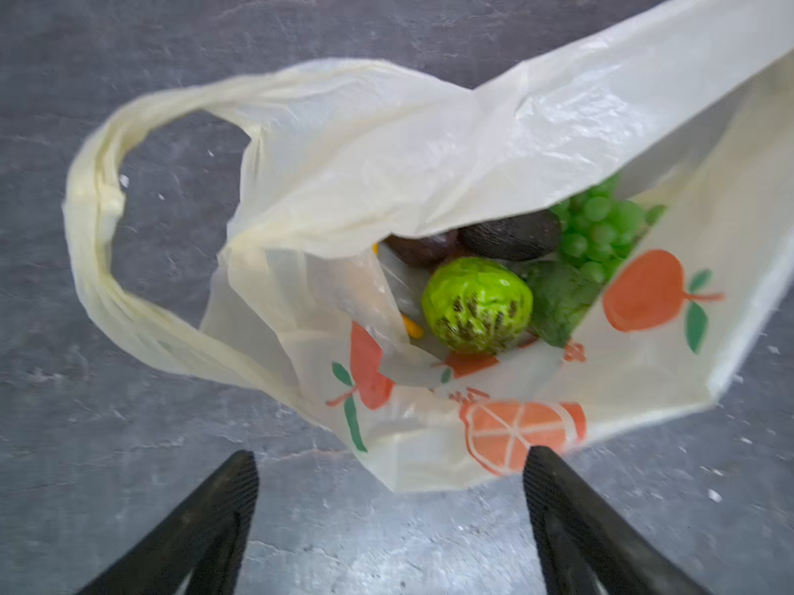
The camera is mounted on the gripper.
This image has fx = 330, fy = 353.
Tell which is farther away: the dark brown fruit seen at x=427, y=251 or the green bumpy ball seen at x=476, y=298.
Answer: dark brown fruit
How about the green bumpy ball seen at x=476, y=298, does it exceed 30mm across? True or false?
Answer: True.
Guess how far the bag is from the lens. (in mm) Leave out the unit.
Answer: 142
